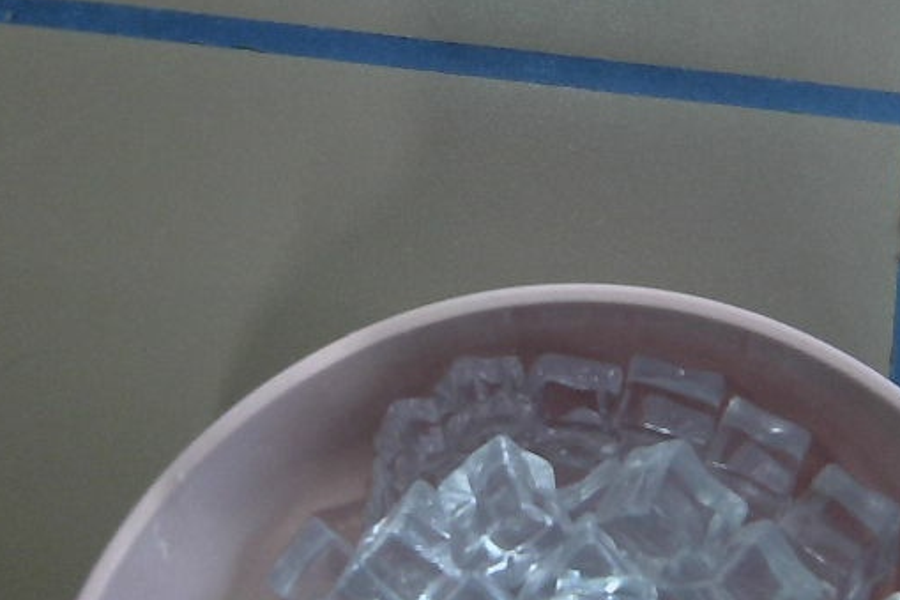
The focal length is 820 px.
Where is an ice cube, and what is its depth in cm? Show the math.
Position in the image: (842, 526)
Endpoints: (796, 502), (886, 580)
Apparent span = sqrt((886 - 796)**2 + (580 - 502)**2) = 119 px
Actual span ~ 2.7 cm
Depth = focal length * actual span / apparent span = 820 * 2.7 / 119 = 18.6 cm
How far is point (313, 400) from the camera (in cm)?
16.5
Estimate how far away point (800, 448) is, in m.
0.194
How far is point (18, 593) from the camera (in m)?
0.242
